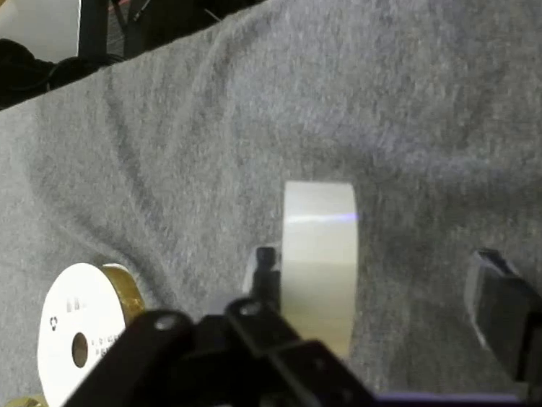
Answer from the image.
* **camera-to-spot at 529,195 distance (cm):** 17.6
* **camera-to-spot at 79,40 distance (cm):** 143.7
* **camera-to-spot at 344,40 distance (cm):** 23.2
